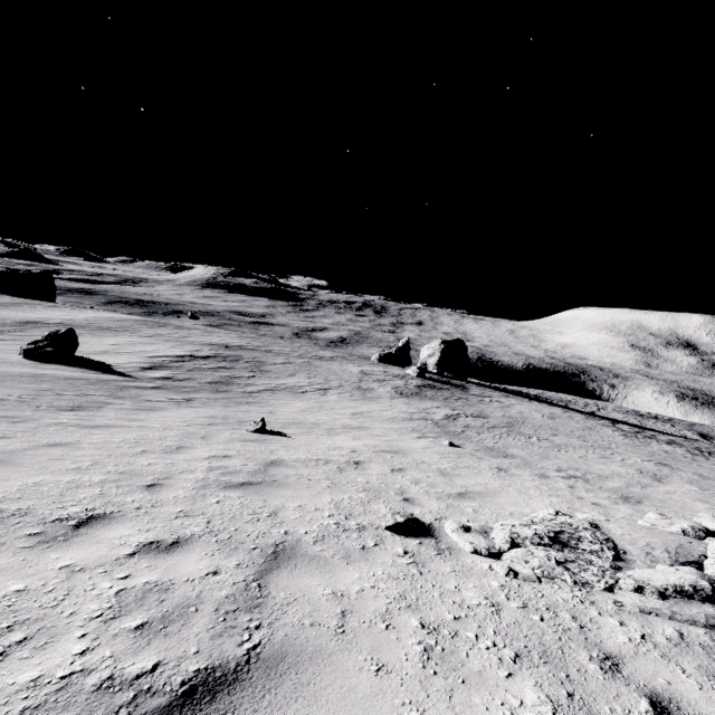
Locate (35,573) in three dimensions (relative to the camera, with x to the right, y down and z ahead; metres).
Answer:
(-2.59, 1.74, 2.88)

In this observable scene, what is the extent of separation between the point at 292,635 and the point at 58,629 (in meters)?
1.51

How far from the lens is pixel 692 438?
4278 cm

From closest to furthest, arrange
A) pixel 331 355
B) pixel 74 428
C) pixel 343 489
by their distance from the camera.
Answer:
pixel 343 489 → pixel 74 428 → pixel 331 355

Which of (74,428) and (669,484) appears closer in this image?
(74,428)

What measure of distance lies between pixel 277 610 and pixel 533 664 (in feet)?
6.23

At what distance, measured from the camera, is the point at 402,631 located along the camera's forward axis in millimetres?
2740

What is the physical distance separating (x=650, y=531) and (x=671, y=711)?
3.29 meters

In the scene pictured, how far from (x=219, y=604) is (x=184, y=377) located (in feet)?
74.9

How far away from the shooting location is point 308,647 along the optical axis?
245 cm

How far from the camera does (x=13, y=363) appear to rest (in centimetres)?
1969

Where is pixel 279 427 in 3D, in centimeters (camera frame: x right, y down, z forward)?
(-292, 263, 1345)

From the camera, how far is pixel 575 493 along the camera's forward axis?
8.15 m

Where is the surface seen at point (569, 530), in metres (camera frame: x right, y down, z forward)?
(2.80, 2.28, 4.73)

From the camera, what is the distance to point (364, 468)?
27.9 ft

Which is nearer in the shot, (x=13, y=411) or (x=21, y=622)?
(x=21, y=622)

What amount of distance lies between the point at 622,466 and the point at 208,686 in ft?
48.7

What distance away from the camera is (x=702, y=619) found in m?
3.22

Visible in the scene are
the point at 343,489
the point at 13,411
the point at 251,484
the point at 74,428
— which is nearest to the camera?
the point at 251,484

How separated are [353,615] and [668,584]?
3.16 meters

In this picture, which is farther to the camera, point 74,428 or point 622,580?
point 74,428

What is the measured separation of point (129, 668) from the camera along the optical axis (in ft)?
6.84

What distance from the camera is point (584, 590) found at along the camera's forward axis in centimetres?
361
